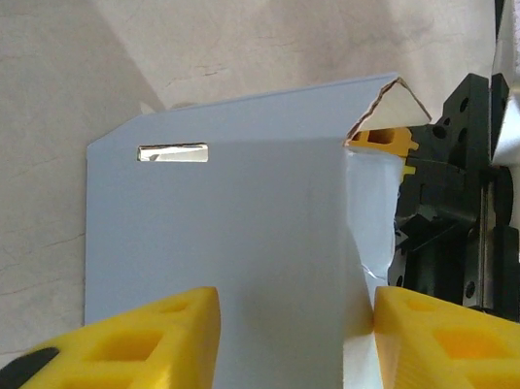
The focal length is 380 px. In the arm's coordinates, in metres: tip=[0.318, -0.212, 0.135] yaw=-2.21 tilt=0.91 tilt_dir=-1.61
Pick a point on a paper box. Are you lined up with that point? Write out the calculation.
Paper box: at (244, 196)
Going straight down, the gripper lands at: (295, 307)
Gap right in the image ≈ 0.002 m
Gap up in the image ≈ 0.025 m
Image right, in the arm's axes = (cos(yaw), sin(yaw)) = (cos(-2.21), sin(-2.21)) = (-0.597, -0.803)
Image up, in the arm's axes = (-sin(yaw), cos(yaw)) = (0.803, -0.597)
Move = gap right * image right + gap up * image up = 0.002 * (-0.597, -0.803) + 0.025 * (0.803, -0.597) = (0.019, -0.017) m
Target = tip + move = (0.318, -0.212) + (0.019, -0.017) = (0.337, -0.229) m
Length of the move = sqrt(0.019^2 + (-0.017)^2) = 0.025 m
Lined up (within 0.02 m)? 0.025 >= 0.02, so no
